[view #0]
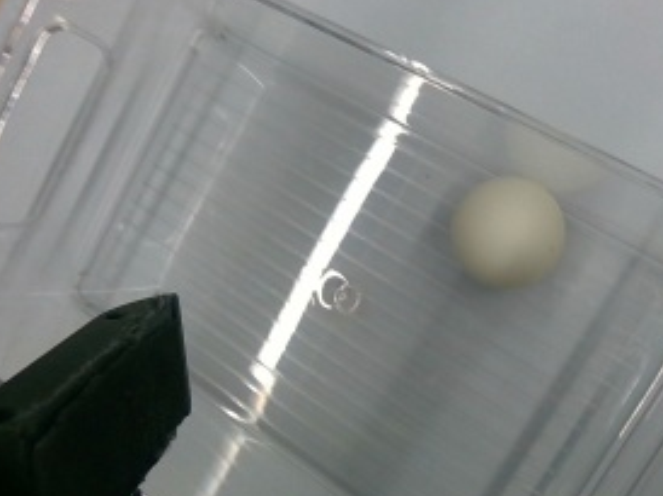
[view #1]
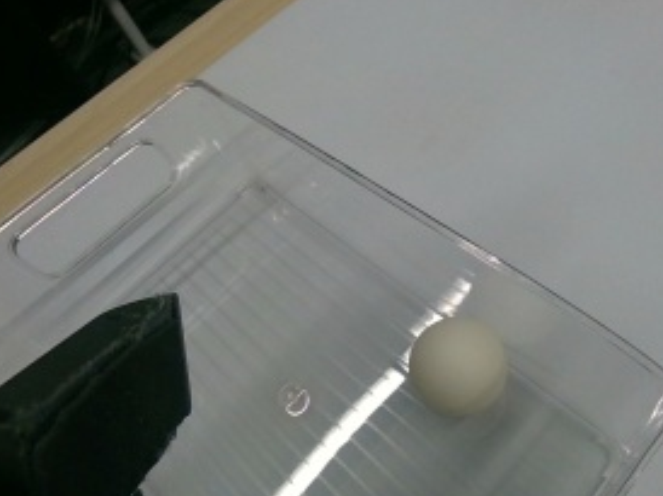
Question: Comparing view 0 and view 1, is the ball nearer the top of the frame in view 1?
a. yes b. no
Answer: b

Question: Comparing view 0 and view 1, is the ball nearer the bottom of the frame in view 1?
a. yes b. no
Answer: a

